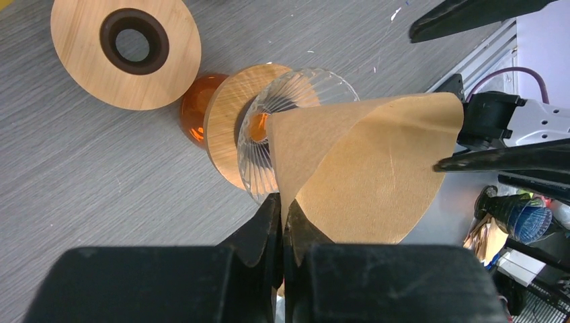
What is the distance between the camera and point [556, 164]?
~10.6 centimeters
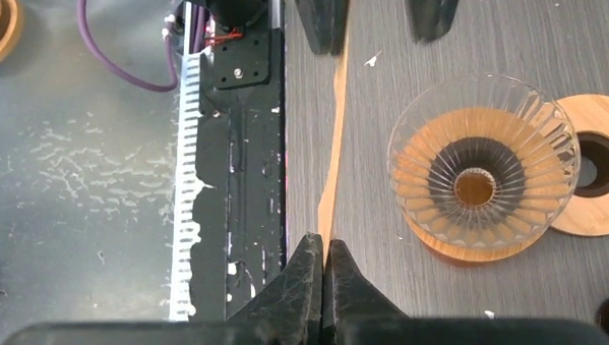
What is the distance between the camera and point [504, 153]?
~26.7 centimeters
